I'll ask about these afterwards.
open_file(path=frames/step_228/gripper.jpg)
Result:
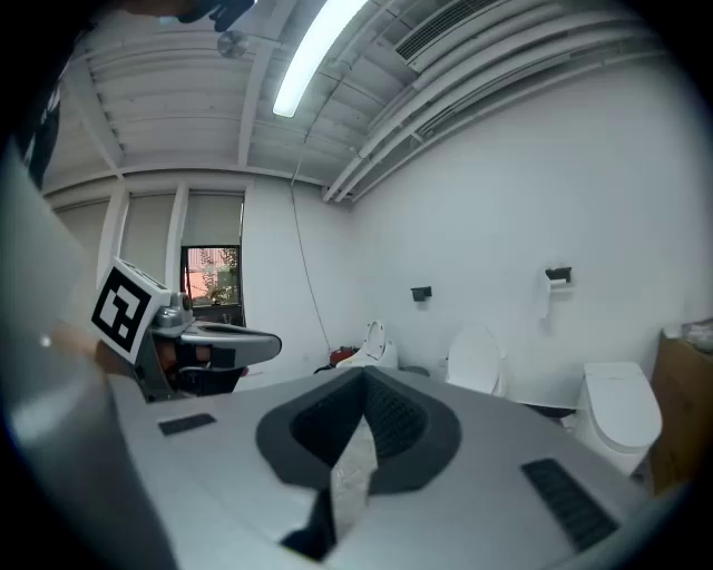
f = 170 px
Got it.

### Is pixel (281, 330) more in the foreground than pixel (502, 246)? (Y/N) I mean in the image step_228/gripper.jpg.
N

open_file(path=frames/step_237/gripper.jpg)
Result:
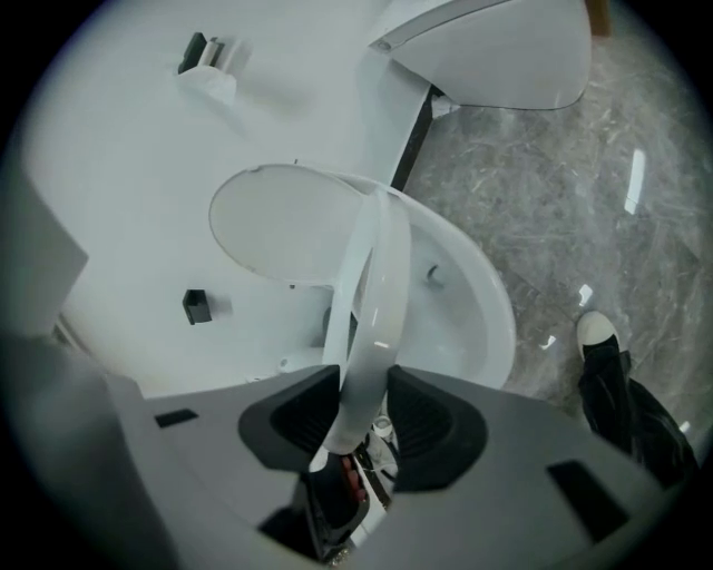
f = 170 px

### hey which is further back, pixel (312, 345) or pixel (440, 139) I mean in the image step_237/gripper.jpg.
Pixel (312, 345), it's more distant.

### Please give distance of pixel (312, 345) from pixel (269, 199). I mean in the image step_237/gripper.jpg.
approx 1.30 m

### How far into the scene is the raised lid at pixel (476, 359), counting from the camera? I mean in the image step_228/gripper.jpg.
About 0.92 m from the camera.

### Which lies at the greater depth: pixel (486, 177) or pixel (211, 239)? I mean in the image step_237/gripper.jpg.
I think pixel (211, 239).

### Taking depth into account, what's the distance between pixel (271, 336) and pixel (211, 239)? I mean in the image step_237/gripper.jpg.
They're about 0.80 m apart.

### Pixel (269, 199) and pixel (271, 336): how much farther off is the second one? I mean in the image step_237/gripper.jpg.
My estimate is 0.76 m.

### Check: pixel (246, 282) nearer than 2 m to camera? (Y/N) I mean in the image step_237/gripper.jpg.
Y

